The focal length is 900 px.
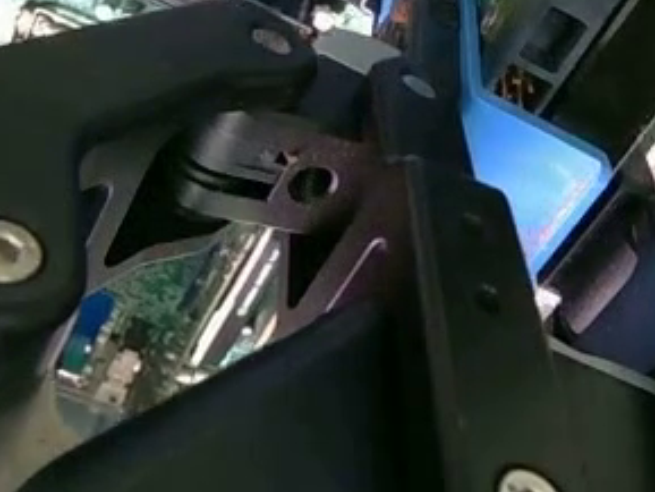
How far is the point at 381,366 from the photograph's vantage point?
8.0 cm

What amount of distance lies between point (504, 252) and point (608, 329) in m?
0.039

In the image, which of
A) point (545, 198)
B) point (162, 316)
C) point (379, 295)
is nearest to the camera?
point (379, 295)

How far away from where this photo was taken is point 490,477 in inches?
2.60

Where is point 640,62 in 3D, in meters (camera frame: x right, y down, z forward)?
(0.048, -0.028, 0.130)

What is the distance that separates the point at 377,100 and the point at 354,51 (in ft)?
0.047

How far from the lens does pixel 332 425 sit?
0.073m

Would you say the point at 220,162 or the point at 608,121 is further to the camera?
the point at 608,121

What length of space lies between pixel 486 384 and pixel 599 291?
0.188 feet

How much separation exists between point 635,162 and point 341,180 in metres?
0.052

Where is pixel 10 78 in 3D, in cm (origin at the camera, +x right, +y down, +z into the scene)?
(-2.9, -1.6, 8.6)

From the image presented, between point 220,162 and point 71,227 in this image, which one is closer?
point 71,227

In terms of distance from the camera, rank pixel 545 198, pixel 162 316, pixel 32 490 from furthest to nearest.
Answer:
pixel 162 316 > pixel 545 198 > pixel 32 490

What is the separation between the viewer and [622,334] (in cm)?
11.5

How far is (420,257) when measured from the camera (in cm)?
8.3

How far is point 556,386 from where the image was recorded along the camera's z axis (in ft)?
0.250

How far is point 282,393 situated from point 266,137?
0.044 metres

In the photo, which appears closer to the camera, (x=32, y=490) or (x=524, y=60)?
(x=32, y=490)

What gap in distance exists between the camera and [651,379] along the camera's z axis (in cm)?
10.3

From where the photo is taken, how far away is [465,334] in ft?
0.252

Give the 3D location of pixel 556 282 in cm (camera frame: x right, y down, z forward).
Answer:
(3.4, 0.5, 13.2)

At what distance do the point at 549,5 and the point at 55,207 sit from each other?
0.084 metres

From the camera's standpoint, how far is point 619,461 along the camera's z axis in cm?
8.2
